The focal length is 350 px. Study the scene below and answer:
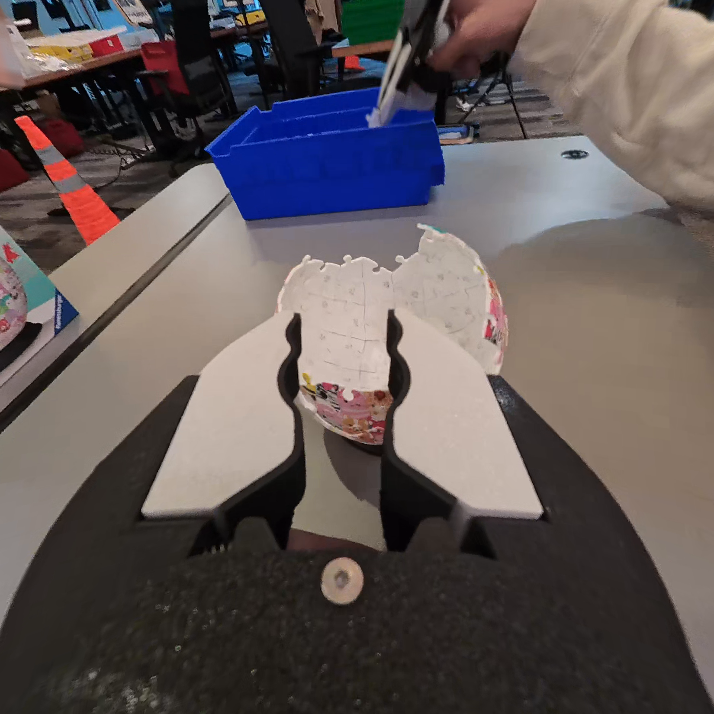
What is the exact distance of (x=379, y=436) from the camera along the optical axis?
0.178 m

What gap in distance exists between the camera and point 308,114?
549mm

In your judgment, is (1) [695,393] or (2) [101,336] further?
(2) [101,336]

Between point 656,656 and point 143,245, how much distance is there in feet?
1.958

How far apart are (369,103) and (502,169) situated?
23.4 cm

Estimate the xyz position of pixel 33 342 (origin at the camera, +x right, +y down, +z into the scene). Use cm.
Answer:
(-33.1, -1.5, 34.7)

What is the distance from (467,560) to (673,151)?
1.399ft

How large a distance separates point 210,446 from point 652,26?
45.2cm

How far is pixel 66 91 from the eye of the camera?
12.509 ft

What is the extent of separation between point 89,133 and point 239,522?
6006 millimetres

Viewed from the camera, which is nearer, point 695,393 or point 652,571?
point 652,571

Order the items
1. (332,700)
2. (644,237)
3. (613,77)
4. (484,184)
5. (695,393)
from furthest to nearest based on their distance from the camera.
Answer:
(484,184)
(644,237)
(613,77)
(695,393)
(332,700)

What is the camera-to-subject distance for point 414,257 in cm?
21.4

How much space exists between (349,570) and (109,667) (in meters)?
0.031

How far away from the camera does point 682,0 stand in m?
2.800

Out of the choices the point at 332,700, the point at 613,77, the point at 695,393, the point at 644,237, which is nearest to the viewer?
the point at 332,700

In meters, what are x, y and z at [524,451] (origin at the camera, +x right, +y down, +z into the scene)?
(0.034, 0.019, 0.074)

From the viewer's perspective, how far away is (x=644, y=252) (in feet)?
1.102

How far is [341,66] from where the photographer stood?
2.014 m

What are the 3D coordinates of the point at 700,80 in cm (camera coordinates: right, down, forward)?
(27.5, -22.2, 27.5)

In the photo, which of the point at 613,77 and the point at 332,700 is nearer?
the point at 332,700

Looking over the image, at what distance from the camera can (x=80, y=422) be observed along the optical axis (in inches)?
11.16

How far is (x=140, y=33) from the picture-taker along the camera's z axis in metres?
2.611
